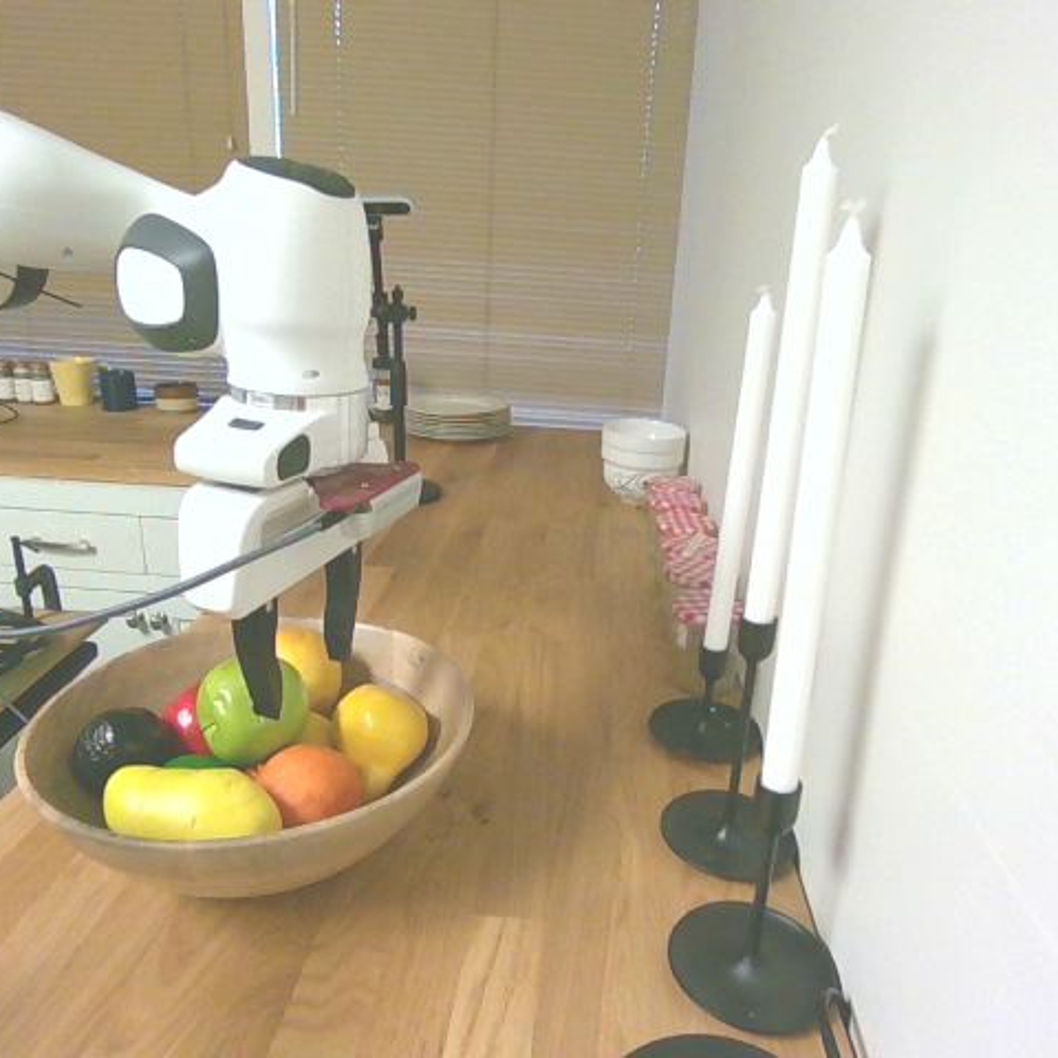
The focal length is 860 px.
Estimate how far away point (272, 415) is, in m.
0.51
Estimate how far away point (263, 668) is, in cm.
55.9
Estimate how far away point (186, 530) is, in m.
0.49
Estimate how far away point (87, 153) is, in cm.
65.3
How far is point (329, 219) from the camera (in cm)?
48.7
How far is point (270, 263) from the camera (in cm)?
48.4
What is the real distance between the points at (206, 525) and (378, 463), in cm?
16.7
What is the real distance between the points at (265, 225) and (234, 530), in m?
0.17
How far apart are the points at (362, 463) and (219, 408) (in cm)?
11.4
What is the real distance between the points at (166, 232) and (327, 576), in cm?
25.4
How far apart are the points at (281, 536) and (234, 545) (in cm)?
4.9
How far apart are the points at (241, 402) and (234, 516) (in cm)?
7.9
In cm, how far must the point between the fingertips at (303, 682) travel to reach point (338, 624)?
5.0
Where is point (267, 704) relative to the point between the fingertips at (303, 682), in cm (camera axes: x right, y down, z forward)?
-1.1, 0.6, -4.8
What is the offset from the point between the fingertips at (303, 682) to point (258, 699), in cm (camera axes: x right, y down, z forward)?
-1.7, 0.3, -4.7
